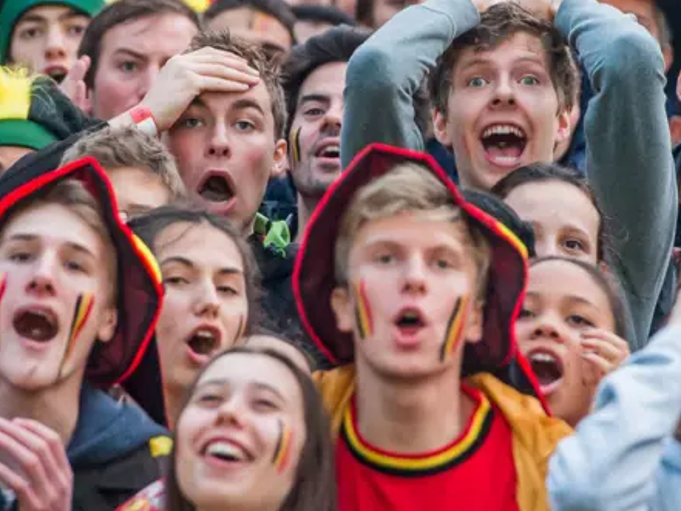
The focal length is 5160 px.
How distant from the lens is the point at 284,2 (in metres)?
20.7

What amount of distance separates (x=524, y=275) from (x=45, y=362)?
1.29 m

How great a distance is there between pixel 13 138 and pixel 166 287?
2.23 meters

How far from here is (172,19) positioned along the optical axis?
18.3 metres

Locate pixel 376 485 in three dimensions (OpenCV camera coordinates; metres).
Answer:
(0.09, 0.56, 12.64)

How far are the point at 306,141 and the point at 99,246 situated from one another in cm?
386

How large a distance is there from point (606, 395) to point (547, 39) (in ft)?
14.5

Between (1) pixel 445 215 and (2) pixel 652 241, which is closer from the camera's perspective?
(1) pixel 445 215

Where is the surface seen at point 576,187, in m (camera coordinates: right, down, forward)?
(0.70, -0.20, 15.28)

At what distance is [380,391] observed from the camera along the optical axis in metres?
12.8

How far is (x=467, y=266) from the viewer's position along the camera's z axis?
13.0 m

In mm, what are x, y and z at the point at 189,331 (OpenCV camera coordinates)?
(-419, 210, 14286)

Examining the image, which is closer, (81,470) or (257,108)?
(81,470)

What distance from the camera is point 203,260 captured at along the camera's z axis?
566 inches

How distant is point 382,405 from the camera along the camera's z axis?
1278 centimetres

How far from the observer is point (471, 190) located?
14.4 m

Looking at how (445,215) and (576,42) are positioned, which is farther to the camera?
(576,42)

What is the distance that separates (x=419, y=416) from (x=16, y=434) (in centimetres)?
99

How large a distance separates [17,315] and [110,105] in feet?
14.8

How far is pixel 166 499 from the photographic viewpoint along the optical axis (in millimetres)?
12412

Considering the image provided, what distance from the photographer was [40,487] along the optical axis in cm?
1262
